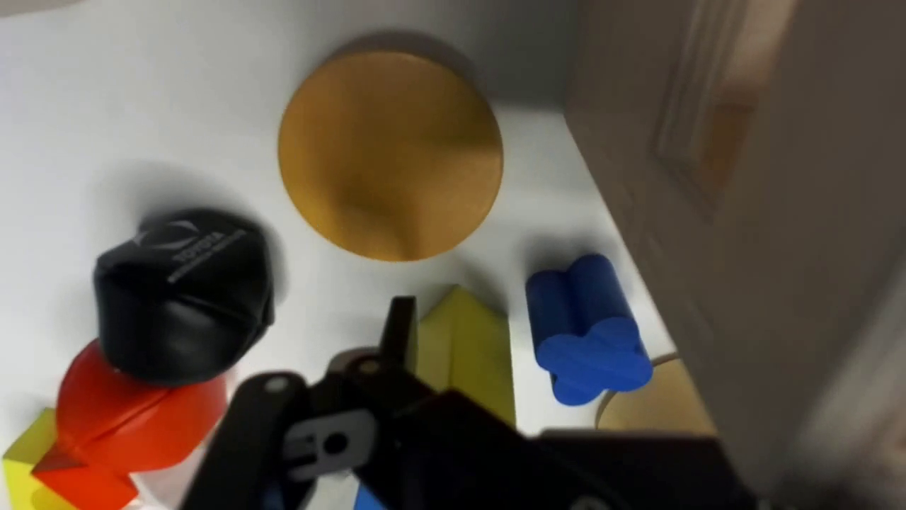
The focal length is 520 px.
A gripper closing on the blue flower-shaped block at <587, 333> needs an opening of about 3.5 cm.
The blue flower-shaped block at <587, 333> and the yellow block at <468, 355> are 4.1 cm apart.
